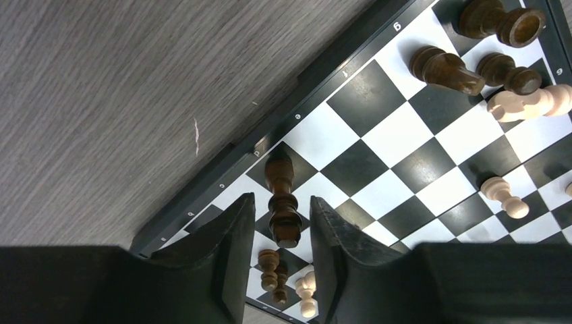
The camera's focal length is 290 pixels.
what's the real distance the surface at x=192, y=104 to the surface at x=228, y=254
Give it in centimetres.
10.4 cm.
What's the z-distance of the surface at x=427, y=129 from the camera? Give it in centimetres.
16.7 cm.
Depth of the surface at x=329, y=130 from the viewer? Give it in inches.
6.4 in.
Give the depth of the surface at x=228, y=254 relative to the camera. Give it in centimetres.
8.7 cm.
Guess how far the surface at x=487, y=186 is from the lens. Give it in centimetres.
19.2 cm.
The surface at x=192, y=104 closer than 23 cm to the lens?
Yep.
